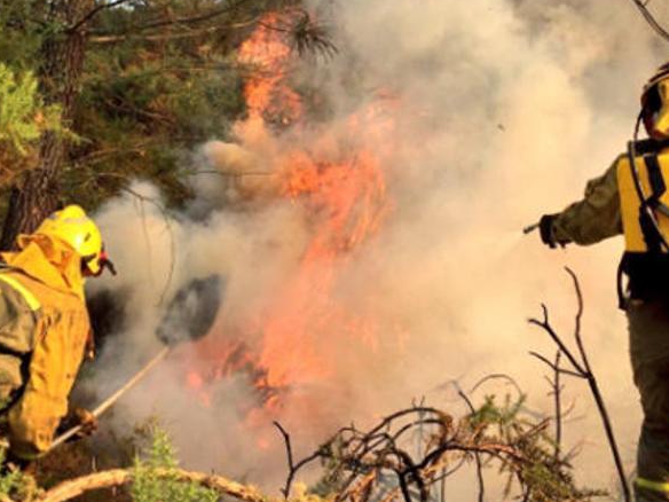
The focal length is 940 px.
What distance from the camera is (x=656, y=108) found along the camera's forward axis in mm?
3959

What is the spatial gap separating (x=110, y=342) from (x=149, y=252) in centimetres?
103

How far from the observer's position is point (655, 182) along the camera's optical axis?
12.0 ft

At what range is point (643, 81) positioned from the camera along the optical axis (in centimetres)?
866

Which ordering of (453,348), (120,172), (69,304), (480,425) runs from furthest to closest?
(120,172) → (453,348) → (69,304) → (480,425)

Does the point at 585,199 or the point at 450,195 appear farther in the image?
the point at 450,195

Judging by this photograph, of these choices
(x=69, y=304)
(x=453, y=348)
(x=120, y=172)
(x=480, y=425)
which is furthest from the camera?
(x=120, y=172)

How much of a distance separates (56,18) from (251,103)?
3566mm

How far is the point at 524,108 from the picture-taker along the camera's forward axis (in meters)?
7.93

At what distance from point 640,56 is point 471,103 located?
1849mm

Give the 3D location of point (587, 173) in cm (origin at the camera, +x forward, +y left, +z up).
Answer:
(775, -205, 63)

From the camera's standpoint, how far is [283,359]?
7539mm

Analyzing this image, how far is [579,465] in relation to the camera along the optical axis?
5.71 metres

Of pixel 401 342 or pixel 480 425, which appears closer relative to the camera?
pixel 480 425

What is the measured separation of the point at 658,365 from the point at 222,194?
5.45 meters

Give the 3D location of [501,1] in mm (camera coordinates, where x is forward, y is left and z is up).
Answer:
(8809, -1542, 2310)

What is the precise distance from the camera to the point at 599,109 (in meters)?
8.27

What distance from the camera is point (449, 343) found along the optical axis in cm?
718

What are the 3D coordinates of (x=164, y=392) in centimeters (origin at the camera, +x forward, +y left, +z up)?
(767, 140, -116)

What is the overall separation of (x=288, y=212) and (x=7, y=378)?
4975 millimetres

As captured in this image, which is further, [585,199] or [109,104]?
[109,104]

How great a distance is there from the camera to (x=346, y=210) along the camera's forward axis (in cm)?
817

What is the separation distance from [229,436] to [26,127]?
456cm
